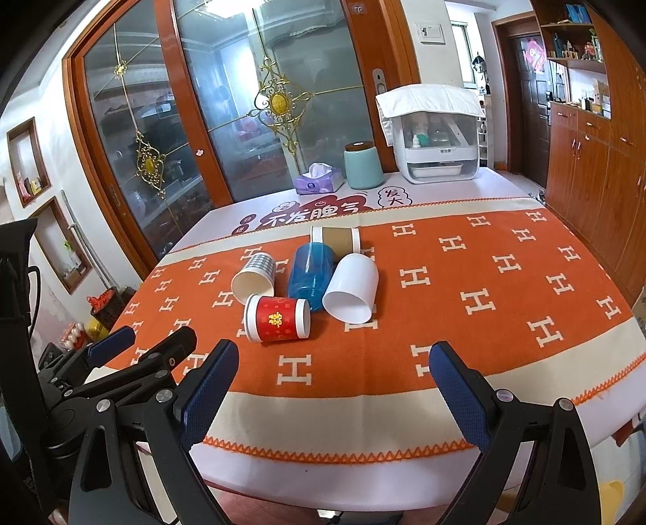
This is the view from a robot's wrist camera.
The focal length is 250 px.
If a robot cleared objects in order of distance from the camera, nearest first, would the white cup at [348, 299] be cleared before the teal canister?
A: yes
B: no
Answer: A
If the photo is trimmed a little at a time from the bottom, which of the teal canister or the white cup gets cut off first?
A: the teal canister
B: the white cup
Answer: B
